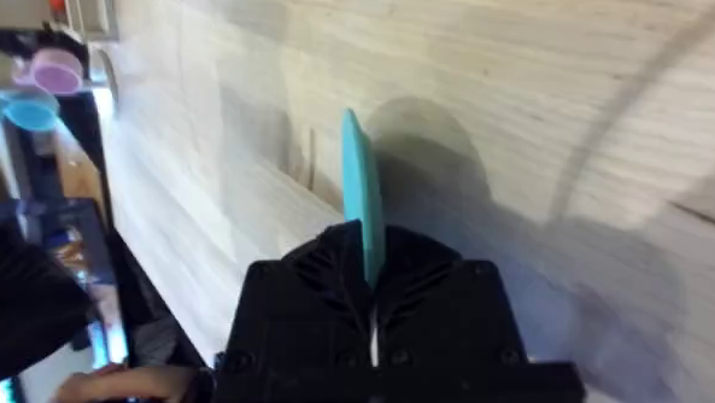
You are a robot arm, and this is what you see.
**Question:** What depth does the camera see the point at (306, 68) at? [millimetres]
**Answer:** 279 mm

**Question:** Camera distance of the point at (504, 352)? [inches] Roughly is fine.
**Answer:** 5 in

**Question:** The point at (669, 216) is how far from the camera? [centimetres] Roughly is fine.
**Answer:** 15 cm

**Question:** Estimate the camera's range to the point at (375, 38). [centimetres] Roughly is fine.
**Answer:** 23 cm

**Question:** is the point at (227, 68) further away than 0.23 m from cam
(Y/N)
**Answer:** Y

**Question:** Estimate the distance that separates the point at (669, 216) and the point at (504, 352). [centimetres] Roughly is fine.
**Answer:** 8 cm

